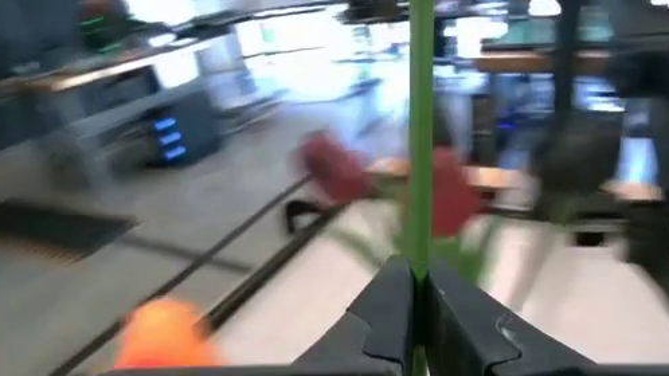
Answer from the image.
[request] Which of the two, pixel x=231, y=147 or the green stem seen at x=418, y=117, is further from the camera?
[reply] pixel x=231, y=147
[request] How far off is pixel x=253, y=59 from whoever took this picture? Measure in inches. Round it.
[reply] 172 inches
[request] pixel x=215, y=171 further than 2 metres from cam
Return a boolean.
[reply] true
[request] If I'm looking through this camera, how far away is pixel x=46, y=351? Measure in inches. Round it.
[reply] 72 inches
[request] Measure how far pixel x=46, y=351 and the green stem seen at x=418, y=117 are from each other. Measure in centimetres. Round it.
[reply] 221 centimetres
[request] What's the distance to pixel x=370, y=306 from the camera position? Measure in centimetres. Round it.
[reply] 8 centimetres
